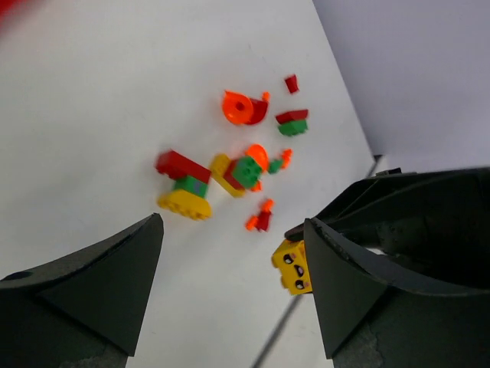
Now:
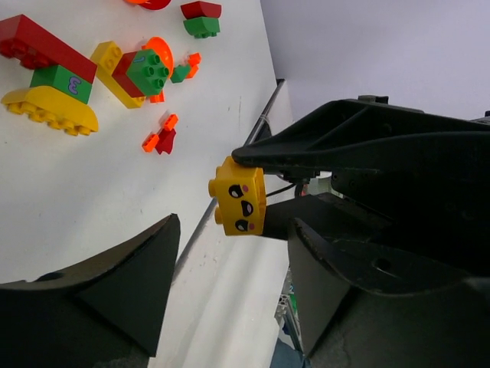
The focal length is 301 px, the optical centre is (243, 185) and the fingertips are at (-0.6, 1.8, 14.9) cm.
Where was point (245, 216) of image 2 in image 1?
[299, 277]
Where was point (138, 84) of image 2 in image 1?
[239, 181]
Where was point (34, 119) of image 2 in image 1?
[173, 211]
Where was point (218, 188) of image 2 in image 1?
[277, 260]
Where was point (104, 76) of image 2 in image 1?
[217, 177]
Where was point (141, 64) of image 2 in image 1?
[241, 167]
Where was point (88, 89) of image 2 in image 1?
[205, 188]
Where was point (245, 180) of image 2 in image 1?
[292, 250]
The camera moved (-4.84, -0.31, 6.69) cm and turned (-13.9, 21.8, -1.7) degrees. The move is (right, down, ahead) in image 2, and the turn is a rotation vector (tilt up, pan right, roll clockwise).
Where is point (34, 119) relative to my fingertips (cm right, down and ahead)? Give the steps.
In image 1: (173, 211)
Lens distortion: small, but the point shifts too little to triangulate reliably
Estimated depth ≈ 24.0 cm
Right of the camera ≈ -17.0 cm
Down from the camera ≈ -5.4 cm
Offset = (right, down, depth) - fingertips = (-17.0, -5.4, 24.0) - (-0.6, 1.8, 14.9) = (-16.4, -7.2, 9.1) cm
Between the fingers? no
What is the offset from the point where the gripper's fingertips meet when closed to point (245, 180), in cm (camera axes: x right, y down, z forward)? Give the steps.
In image 1: (292, 250)
Lens distortion: small
Without the rotation = (292, 250) rotated by (13.9, -21.8, 1.7) degrees = (175, 175)
Shift in x = 175 - 245 = -70 px
Pixels from centre = 175 - 243 = -68 px
Depth = (focal length * move right - pixels from centre * move ahead) / shift = (301 * (-4.84) - (-68) * 6.69) / (-70) = (-1456.84 - (-454.92)) / (-70) = -1001.92 / (-70) = 14.3 cm
Right of the camera = (x - centre x) * depth / focal length = (245 - 243) * 14.3 / 301 = 0.1 cm
Down from the camera = (y - centre y) * depth / focal length = (180 - 185) * 14.3 / 301 = -0.2 cm
Offset = (right, down, depth) - fingertips = (0.1, -0.2, 14.3) - (-0.6, 1.8, 14.9) = (0.7, -2.0, -0.6) cm
Between the fingers? maybe
